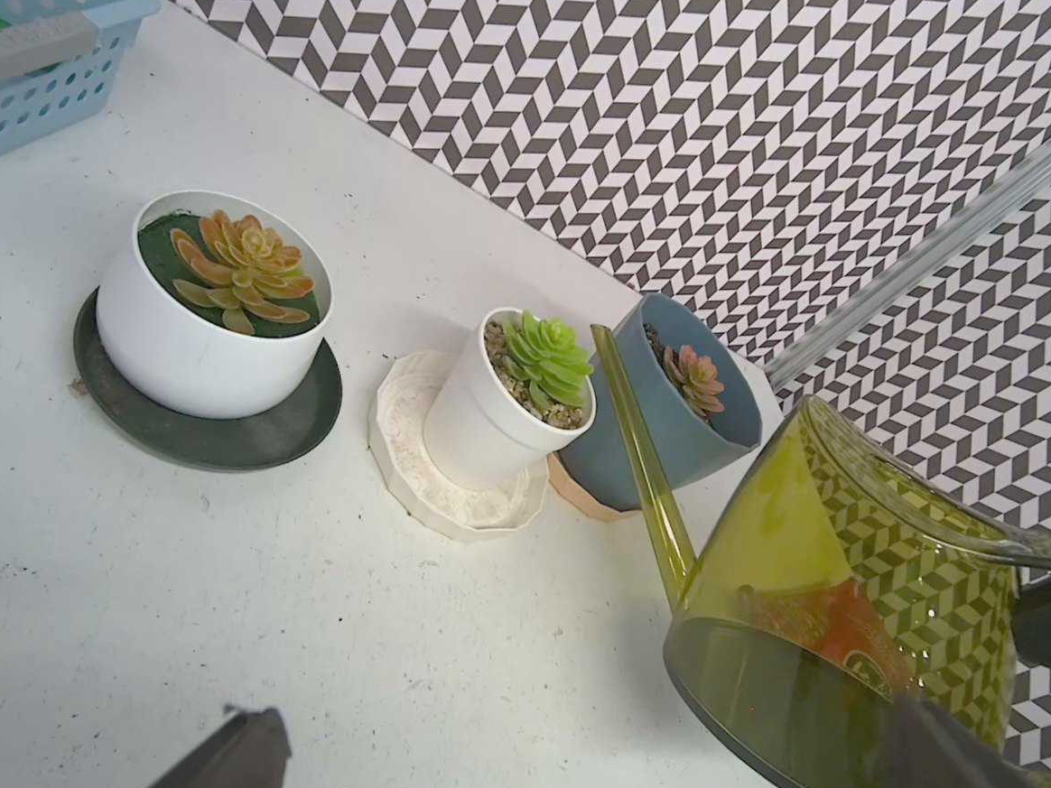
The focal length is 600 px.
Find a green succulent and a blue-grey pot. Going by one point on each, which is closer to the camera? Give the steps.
Green succulent: pixel (545, 356), depth ~ 38.4 cm
Blue-grey pot: pixel (696, 447), depth ~ 44.1 cm
Depths: 38.4 < 44.1
Answer: green succulent
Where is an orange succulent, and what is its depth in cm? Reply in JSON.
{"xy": [256, 273], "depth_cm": 29.8}
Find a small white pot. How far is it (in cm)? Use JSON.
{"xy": [209, 372], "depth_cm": 29.2}
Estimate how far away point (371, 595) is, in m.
0.332
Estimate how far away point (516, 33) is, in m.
0.603
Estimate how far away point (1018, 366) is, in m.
0.804
